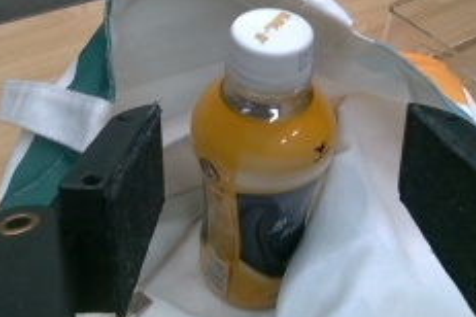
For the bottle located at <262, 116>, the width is 5.1 cm.
